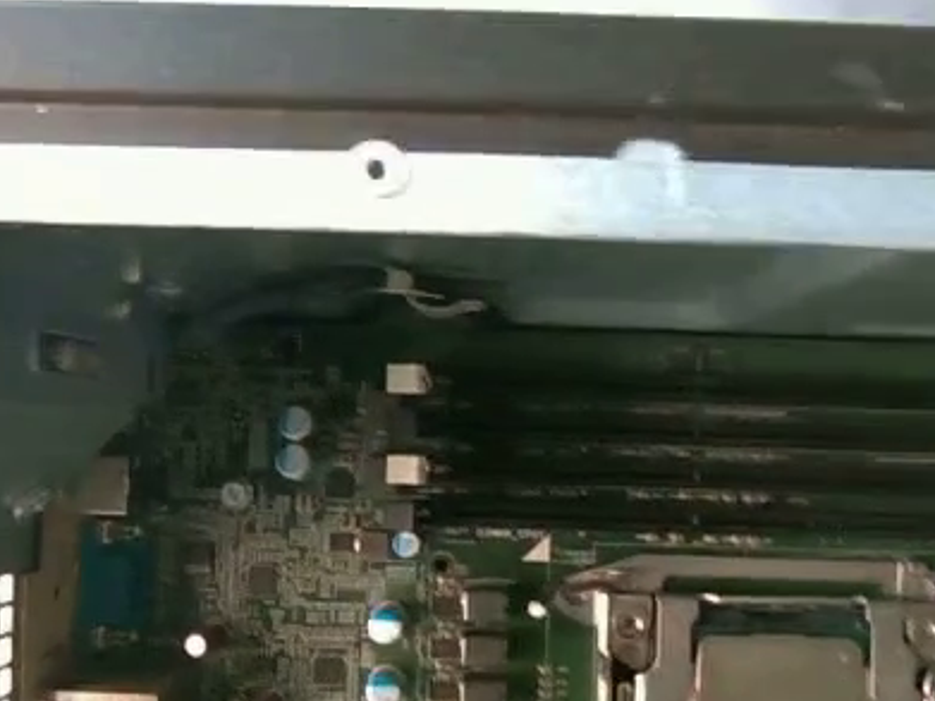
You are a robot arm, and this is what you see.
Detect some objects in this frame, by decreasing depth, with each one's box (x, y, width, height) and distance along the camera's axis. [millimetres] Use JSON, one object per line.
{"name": "blue silver capacitor", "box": [277, 404, 39, 39], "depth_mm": 219}
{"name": "blue silver capacitor", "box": [275, 443, 38, 38], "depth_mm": 219}
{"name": "blue silver capacitor", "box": [366, 601, 38, 45], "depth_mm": 218}

